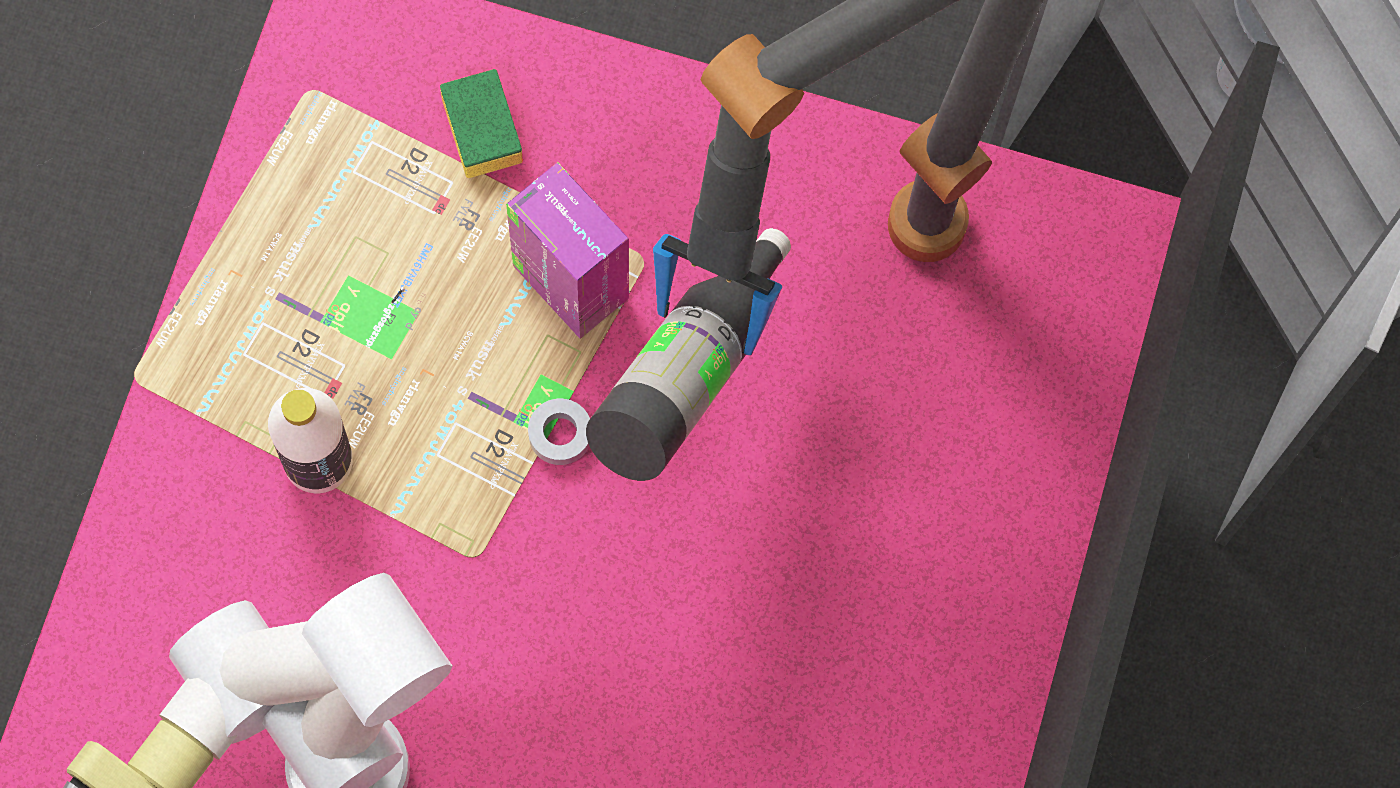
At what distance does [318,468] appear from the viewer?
2.773 metres

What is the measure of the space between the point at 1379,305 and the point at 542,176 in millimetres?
844

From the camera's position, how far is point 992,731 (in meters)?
2.806

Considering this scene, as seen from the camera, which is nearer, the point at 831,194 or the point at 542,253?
the point at 542,253

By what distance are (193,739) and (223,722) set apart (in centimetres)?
2.9

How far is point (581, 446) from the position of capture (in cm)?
285.2

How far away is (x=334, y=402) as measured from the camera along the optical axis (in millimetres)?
2747

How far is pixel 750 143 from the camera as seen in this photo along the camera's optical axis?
2482mm

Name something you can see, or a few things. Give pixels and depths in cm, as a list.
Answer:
- sponge (481,123): 292.4 cm
- bottle (679,371): 259.8 cm

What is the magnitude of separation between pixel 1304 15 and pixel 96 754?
159.0 cm

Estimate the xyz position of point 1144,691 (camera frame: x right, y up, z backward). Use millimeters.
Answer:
(529, -354, -3618)

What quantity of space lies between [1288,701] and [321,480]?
1355mm

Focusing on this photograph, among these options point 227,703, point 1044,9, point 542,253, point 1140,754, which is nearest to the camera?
point 227,703

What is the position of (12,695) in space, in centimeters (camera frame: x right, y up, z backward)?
(-81.1, -35.6, -358.5)

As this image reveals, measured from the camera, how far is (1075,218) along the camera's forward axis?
9.684 ft

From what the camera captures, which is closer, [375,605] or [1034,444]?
[375,605]

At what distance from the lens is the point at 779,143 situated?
2.967 metres

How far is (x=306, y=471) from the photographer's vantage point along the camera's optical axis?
2777 millimetres
